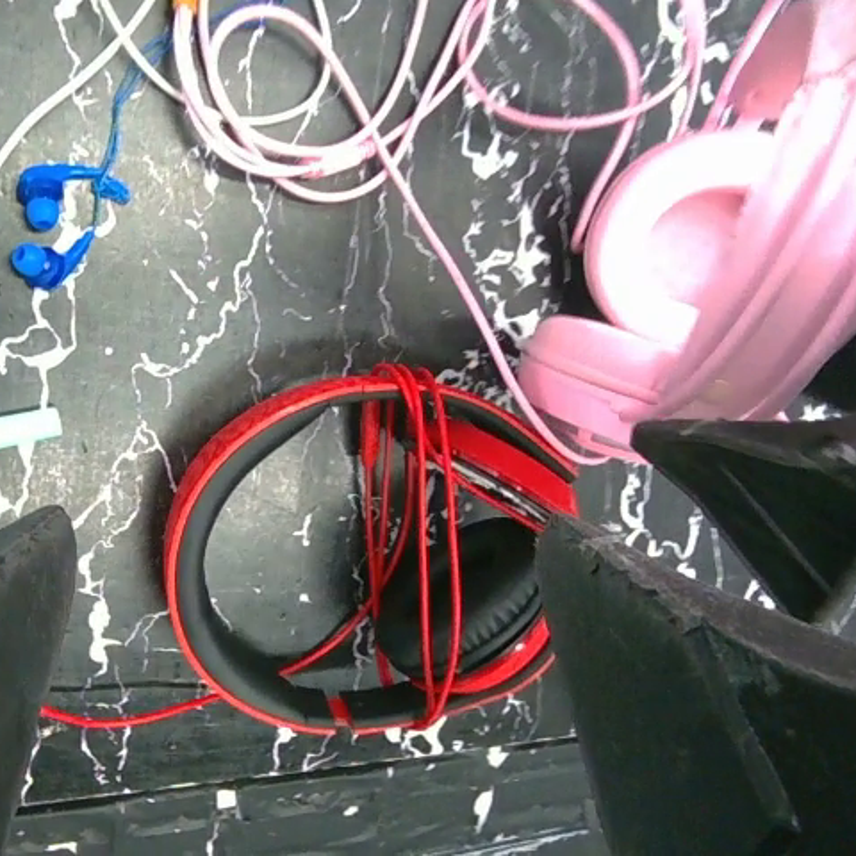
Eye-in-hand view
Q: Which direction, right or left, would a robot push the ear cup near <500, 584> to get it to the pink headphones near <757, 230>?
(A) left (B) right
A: B
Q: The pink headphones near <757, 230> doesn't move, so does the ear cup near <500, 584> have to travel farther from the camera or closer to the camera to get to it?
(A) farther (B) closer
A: B
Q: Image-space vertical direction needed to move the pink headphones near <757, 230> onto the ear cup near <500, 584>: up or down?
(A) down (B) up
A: A
